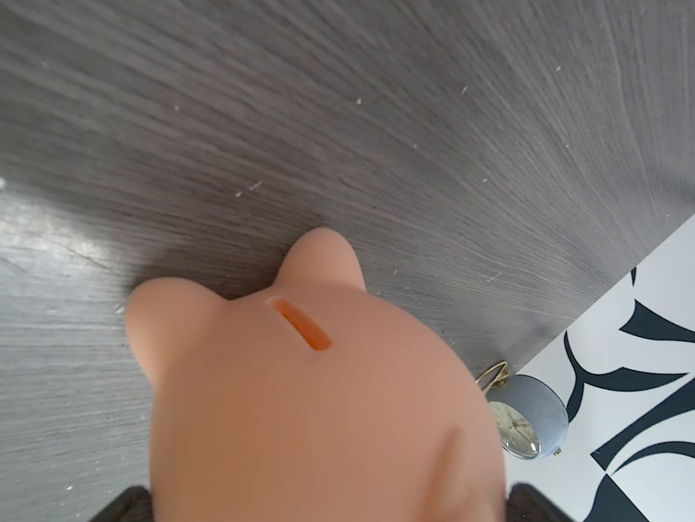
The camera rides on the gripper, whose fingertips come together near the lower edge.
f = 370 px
1. The peach-pink piggy bank @ (328, 467): nearer than 5cm to the end effector's fingertips?
yes
